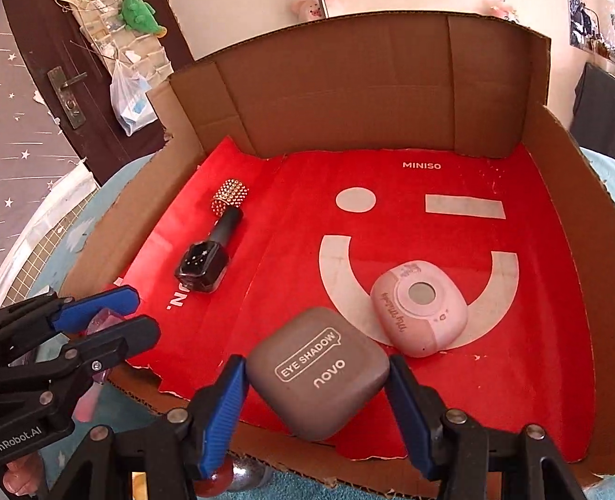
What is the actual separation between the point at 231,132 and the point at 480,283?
11.07 inches

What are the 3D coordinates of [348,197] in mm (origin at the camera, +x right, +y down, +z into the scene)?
(33, -43, 228)

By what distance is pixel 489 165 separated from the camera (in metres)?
0.217

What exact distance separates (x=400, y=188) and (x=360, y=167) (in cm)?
4.7

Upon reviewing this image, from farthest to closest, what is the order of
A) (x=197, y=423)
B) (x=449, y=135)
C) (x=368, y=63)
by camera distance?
(x=449, y=135), (x=368, y=63), (x=197, y=423)

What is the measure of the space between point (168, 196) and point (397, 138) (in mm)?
241

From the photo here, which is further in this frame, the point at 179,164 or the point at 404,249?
the point at 179,164

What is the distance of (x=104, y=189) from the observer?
0.476 metres

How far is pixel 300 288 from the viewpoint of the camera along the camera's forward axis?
18.1 centimetres

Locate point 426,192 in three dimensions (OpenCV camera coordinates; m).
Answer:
(0.095, -0.049, 0.215)

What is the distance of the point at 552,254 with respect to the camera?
13.3 cm

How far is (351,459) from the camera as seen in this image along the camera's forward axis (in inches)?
3.70

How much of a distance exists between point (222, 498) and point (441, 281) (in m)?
0.167

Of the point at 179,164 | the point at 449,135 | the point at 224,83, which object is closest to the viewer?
the point at 449,135

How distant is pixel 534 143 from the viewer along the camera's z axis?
168 mm

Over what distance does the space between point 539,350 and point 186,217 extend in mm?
289

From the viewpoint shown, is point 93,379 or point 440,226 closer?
point 93,379

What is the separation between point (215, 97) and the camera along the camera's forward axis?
0.861 ft

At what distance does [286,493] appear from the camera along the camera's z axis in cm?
10.5

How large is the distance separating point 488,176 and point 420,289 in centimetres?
15.4

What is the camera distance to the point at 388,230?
7.75 inches

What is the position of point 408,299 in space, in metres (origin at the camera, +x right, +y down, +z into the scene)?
(0.049, 0.023, 0.130)

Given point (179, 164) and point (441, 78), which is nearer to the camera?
point (441, 78)
